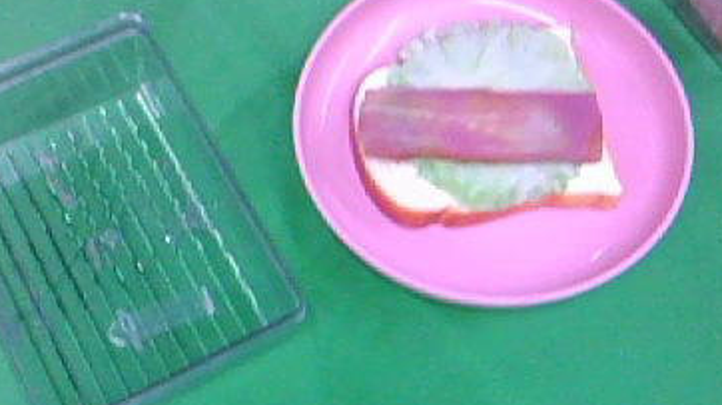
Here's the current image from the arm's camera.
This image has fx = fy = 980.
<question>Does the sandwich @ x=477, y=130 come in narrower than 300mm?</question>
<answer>Yes.</answer>
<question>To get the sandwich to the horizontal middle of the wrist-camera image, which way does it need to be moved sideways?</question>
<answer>left</answer>
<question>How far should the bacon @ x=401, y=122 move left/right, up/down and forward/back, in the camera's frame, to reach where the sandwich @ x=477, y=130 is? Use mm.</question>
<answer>right 40 / down 5 / back 3</answer>
